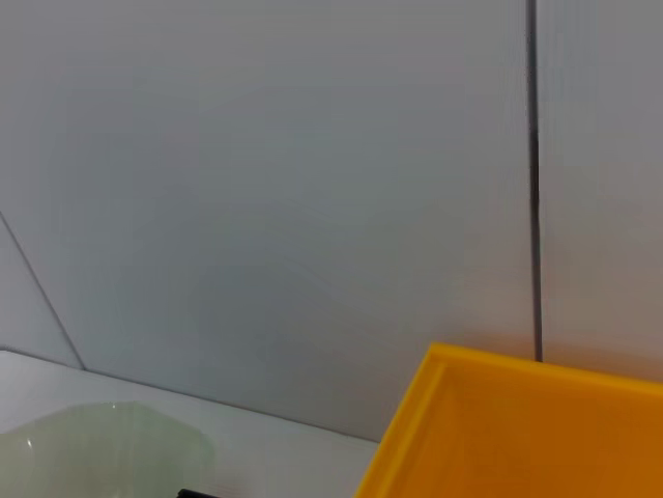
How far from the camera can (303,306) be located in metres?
0.397

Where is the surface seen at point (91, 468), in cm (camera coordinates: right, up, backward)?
(-16.9, -14.9, -43.3)

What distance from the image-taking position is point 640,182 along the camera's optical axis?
0.271 meters

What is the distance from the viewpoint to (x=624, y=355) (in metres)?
0.325

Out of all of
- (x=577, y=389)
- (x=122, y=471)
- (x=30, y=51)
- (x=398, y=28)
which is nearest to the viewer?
(x=398, y=28)

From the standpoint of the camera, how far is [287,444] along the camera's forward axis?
1.488 ft

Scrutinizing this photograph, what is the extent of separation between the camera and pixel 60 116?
1.278 feet

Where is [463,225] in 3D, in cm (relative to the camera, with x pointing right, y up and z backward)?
(6.3, 1.2, -31.7)

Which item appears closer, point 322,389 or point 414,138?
point 414,138

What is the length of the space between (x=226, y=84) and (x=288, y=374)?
8.35 inches

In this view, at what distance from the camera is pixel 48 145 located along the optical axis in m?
0.411

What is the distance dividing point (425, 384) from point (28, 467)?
0.915ft

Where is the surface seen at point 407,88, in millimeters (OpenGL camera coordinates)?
(31, 73, -286)

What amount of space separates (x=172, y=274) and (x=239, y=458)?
14.0 centimetres

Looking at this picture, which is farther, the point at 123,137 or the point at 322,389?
the point at 322,389

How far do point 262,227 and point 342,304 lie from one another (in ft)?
0.221

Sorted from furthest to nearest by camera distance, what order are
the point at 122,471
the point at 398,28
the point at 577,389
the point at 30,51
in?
the point at 122,471
the point at 30,51
the point at 577,389
the point at 398,28

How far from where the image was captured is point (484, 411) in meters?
0.352

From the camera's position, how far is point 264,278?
397mm

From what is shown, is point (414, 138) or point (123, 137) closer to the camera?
point (414, 138)

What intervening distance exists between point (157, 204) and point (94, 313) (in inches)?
6.24

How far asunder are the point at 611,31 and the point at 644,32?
0.012 meters

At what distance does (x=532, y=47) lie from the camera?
0.842 ft
